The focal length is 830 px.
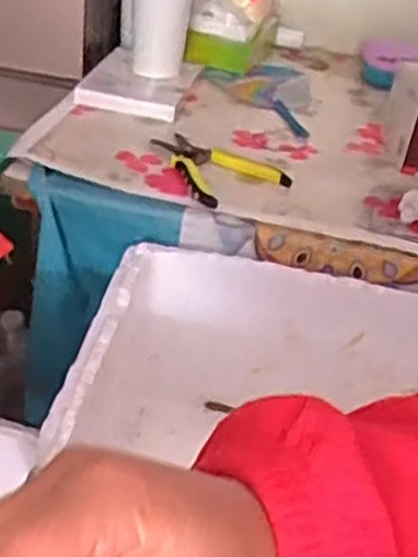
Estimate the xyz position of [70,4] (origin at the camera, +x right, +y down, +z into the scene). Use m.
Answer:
(-0.179, -0.347, 1.091)

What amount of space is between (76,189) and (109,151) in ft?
0.290

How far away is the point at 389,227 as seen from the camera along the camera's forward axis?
0.867 m

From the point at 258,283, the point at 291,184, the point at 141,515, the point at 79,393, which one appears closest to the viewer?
the point at 141,515

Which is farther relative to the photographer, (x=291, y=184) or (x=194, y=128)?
(x=194, y=128)

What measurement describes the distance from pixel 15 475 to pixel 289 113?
69.3 centimetres

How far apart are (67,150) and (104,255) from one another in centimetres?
12.8

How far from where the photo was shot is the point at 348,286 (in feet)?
2.713

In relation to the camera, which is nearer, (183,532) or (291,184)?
(183,532)

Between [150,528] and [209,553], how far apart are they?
0.022 metres

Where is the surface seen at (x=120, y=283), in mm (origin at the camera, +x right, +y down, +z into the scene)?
(-83, 6, 774)

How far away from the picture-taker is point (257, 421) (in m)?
0.326

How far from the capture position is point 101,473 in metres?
0.240

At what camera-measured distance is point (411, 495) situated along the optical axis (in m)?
0.323

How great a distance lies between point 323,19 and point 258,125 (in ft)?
1.945

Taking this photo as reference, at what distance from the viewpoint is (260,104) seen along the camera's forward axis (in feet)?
3.665

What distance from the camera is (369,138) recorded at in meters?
1.065

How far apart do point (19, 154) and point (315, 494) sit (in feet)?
2.204

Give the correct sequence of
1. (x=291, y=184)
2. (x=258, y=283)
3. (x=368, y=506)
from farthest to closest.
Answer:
(x=291, y=184)
(x=258, y=283)
(x=368, y=506)

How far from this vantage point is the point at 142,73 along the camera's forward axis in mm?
1108

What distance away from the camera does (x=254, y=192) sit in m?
0.923

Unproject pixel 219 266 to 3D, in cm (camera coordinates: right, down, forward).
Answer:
(1.0, -1.1, 83.7)
